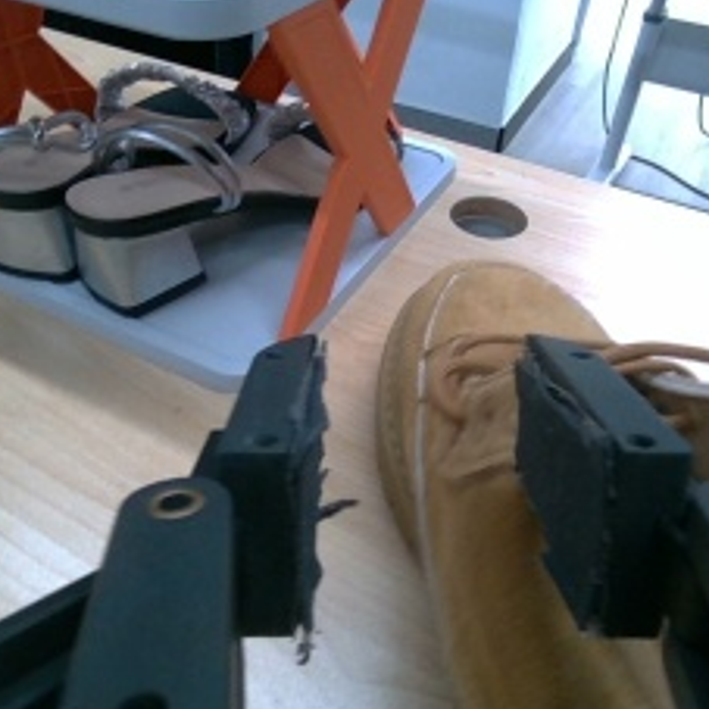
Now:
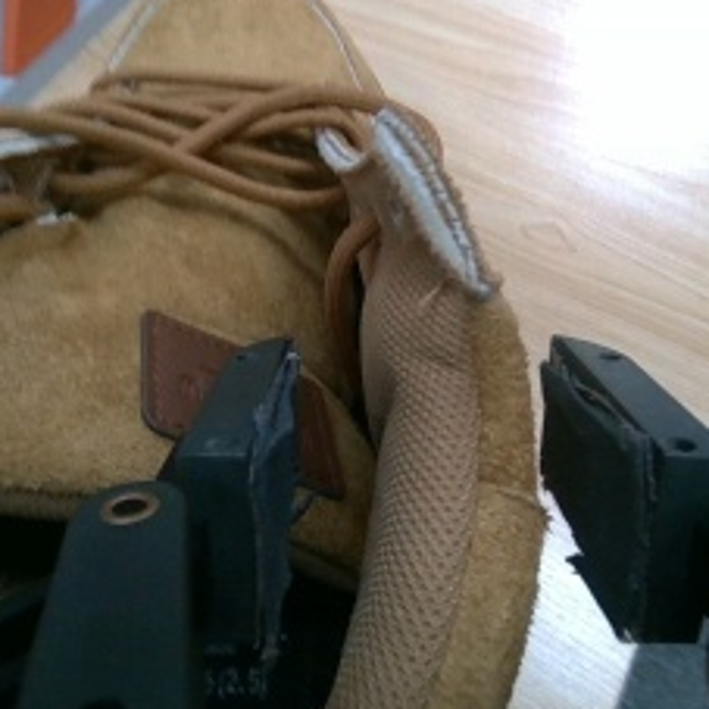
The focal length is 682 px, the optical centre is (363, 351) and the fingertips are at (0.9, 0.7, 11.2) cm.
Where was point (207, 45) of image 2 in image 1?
[506, 318]
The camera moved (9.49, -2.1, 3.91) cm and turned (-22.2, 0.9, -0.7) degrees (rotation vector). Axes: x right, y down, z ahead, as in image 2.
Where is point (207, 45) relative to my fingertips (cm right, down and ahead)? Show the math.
Same point in image 1: (506, 318)
Lens distortion: small
Without the rotation = (506, 318) rotated by (22.2, -0.9, 0.7) degrees = (511, 36)
Disparity in x = 511 − 207 = 304 px
Pixels from centre = 511 − 363 = 148 px
Depth = (focal length × move right − pixels from centre × move ahead) / disparity = (682 × 9.49 − 148 × 3.91) / 304 = (6472.18 − 578.68) / 304 = 5893.5 / 304 = 19.4 cm
Right of the camera = (x − centre x) × depth / focal length = (207 − 363) × 19.4 / 682 = -4.4 cm
Down from the camera = (y − centre y) × depth / focal length = (45 − 351) × 19.4 / 682 = -8.7 cm
Offset = (right, down, depth) − fingertips = (-4.4, -8.7, 19.4) − (0.9, 0.7, 11.2) = (-5.3, -9.4, 8.2) cm
Between the fingers? no
